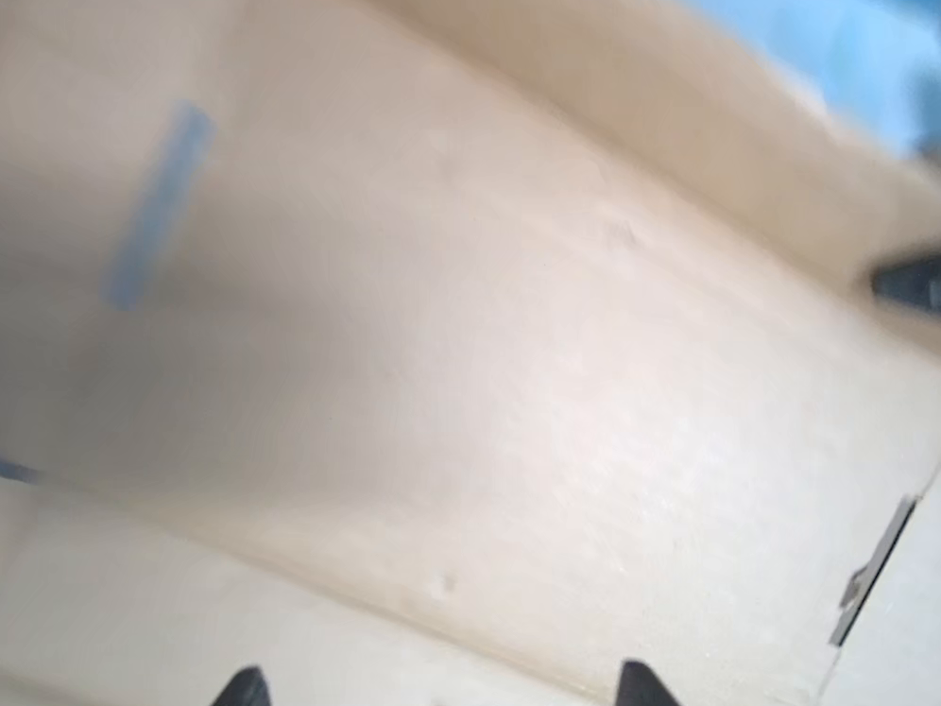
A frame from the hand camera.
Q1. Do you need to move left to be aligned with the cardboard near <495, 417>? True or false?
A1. false

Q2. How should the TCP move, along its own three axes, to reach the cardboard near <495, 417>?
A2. right: 2.2 centimetres, then down: 3.5 centimetres, then forward: 11.8 centimetres

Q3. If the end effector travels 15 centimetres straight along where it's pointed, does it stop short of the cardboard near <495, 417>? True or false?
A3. false

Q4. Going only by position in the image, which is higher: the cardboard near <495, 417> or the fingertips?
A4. the cardboard near <495, 417>

